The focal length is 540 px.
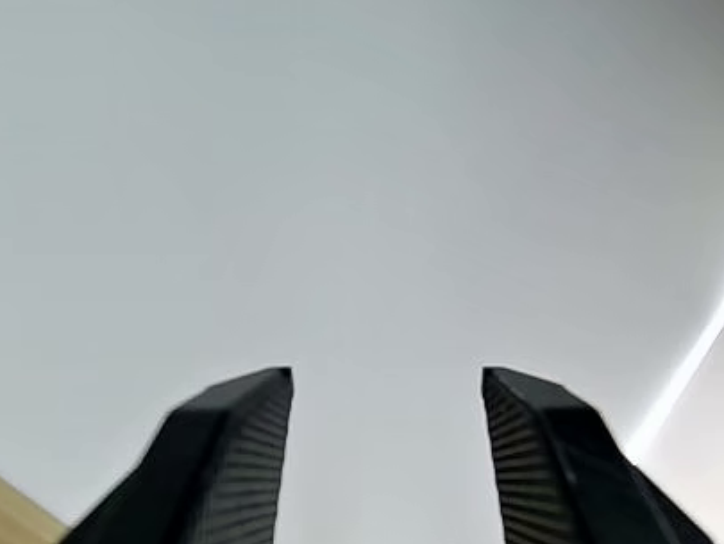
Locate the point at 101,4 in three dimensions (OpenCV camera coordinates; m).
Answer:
(-0.254, -0.257, 0.554)

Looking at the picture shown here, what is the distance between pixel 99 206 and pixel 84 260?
55 millimetres

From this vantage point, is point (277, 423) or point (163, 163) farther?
point (163, 163)

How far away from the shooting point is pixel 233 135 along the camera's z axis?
0.597 metres

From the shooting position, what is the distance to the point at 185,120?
0.578 metres

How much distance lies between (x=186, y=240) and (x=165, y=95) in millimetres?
146

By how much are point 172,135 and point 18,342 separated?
10.10 inches

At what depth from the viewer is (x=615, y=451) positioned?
0.067 metres

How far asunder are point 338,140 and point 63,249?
0.317 meters

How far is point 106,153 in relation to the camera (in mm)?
548

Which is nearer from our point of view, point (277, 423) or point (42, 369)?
point (277, 423)

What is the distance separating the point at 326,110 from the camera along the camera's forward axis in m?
0.641

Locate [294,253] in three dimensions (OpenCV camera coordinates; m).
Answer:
(-0.077, -0.020, 0.616)

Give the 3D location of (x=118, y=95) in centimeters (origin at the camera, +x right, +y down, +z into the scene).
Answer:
(-24.1, -17.2, 55.5)

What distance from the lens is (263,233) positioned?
604mm

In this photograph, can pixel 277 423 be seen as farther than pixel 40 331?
No

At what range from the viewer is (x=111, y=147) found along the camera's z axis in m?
0.550

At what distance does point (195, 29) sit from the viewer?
589mm

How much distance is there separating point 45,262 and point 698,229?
87.3cm

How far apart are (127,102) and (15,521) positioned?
16.60 inches

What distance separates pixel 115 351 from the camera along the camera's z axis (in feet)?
1.773
